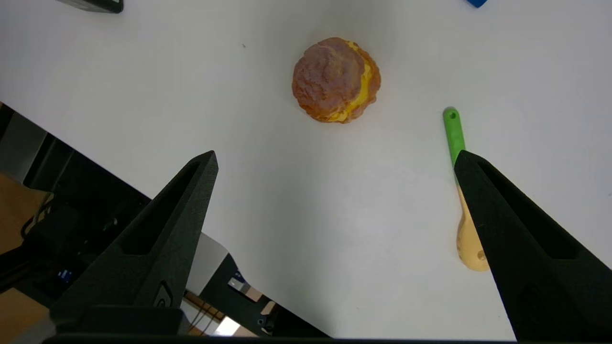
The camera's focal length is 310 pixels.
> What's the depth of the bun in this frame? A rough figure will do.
251 mm
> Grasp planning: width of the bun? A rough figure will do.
72 mm
